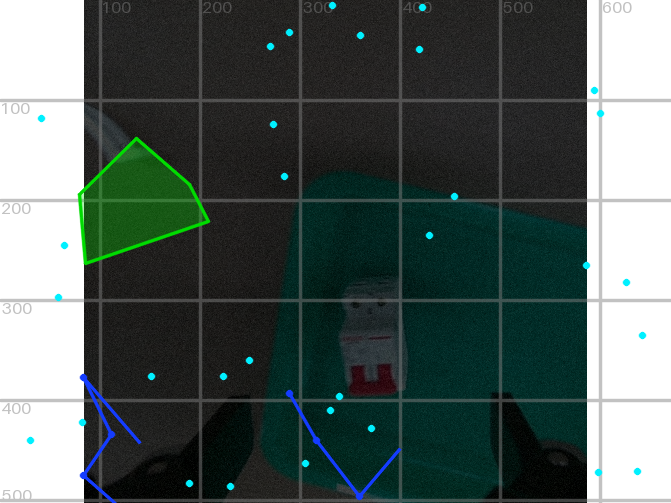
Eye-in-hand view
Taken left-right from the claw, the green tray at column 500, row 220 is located 8.1 cm right.
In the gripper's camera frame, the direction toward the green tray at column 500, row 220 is up.
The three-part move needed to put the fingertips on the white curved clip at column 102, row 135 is 19.7 cm left, 12.8 cm up and 13.8 cm forward.
